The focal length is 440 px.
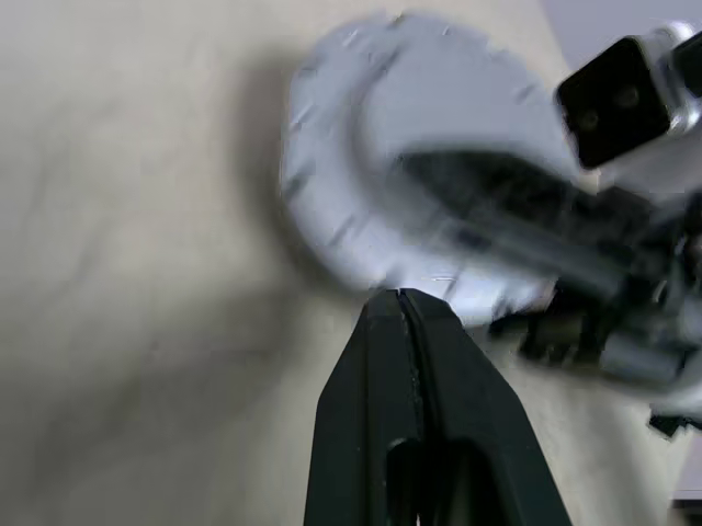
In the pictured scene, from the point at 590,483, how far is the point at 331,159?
19.3 centimetres

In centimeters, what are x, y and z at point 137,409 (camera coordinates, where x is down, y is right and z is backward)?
(2.9, -4.3, -8.7)

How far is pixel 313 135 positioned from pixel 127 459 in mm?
85

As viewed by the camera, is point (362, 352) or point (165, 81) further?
point (165, 81)

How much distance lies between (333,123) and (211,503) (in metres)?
0.095

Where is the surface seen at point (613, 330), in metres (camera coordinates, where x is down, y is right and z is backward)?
(0.019, 0.074, -0.123)

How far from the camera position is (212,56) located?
0.444ft

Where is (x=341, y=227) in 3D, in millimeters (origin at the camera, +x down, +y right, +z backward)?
(-10, -3, -112)

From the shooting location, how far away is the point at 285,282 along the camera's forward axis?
0.122 m

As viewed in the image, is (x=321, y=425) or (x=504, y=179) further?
(x=504, y=179)

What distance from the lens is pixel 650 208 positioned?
0.128 meters

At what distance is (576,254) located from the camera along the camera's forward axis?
0.381ft

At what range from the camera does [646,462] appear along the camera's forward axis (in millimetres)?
246

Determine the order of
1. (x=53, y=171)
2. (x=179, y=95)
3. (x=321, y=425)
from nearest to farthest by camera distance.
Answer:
(x=321, y=425), (x=53, y=171), (x=179, y=95)

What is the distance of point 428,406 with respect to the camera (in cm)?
6.2

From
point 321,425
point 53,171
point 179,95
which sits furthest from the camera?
point 179,95

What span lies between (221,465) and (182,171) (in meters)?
0.073

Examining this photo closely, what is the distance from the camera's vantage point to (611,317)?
12.2 cm

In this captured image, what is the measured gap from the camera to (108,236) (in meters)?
0.096

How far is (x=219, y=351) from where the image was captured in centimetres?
10.4

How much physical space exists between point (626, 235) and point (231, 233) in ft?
0.359

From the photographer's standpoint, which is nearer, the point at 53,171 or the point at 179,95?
the point at 53,171

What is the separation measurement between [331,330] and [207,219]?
46 millimetres
